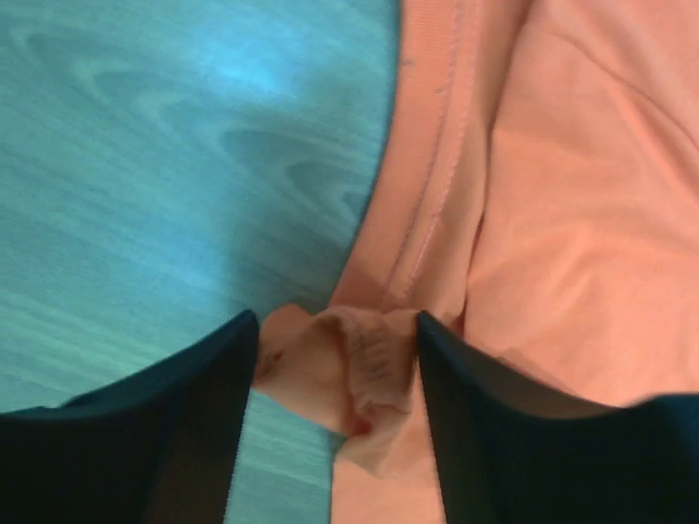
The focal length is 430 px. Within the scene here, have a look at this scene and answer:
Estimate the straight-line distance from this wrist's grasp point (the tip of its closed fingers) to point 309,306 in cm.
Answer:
3.1

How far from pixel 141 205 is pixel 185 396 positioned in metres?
0.097

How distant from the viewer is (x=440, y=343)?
0.113m

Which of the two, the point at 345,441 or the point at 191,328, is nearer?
the point at 191,328

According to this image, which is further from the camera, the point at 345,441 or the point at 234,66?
the point at 345,441

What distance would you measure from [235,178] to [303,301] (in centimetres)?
5.6

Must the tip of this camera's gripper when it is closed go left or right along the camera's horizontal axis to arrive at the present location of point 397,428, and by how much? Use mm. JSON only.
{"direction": "right", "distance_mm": 25}

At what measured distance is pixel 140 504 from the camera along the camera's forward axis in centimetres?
7.1

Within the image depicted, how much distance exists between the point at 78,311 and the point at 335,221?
0.355ft

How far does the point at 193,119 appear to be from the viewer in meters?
0.151

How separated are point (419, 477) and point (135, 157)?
18.9cm

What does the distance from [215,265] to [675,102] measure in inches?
7.46

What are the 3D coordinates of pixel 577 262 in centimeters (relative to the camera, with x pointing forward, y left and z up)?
(18.2, -9.6, 0.2)

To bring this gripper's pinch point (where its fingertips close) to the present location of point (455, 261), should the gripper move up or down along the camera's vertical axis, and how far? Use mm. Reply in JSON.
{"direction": "up", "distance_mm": 21}

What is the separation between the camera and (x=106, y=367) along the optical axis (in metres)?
0.176

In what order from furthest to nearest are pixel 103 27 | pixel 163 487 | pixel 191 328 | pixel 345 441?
pixel 345 441 → pixel 191 328 → pixel 103 27 → pixel 163 487

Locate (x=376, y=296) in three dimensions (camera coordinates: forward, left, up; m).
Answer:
(0.176, -0.010, -0.012)

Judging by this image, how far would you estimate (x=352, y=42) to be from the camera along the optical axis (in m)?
0.149

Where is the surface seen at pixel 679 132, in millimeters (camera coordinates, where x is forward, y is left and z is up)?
(168, -130, 54)

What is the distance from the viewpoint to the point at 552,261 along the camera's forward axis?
0.590ft

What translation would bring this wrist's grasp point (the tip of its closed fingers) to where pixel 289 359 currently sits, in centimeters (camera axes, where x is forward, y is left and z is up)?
(1.5, 1.8, -1.7)

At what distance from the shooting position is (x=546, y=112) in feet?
0.522

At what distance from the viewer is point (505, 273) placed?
0.585 feet

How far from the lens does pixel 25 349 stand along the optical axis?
0.170 metres

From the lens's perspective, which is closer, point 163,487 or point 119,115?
point 163,487

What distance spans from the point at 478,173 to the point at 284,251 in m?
0.082

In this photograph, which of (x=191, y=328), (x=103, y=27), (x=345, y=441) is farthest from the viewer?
(x=345, y=441)
